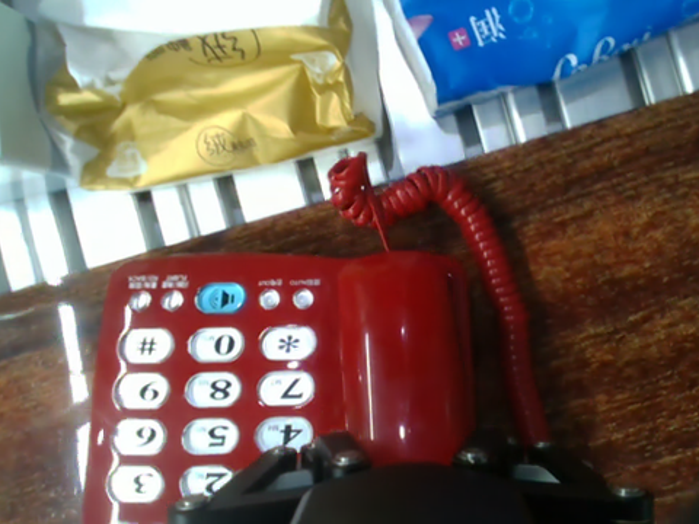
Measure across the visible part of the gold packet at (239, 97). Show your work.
Real size ≈ 12.4 cm
Edges: (75, 139), (348, 71)
Size in pixels = √((348 − 75)² + (139 − 71)²) = 281 px
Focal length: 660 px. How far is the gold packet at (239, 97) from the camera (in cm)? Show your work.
Distance from the camera = focal length × real size ÷ size in pixels = 660 × 12.4 ÷ 281 = 29.1 cm
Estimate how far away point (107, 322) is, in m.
0.295
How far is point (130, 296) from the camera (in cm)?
29.4
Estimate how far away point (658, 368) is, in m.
0.303
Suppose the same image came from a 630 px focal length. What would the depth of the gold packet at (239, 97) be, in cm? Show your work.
Distance from the camera = focal length × real size ÷ size in pixels = 630 × 12.4 ÷ 281 = 27.8 cm
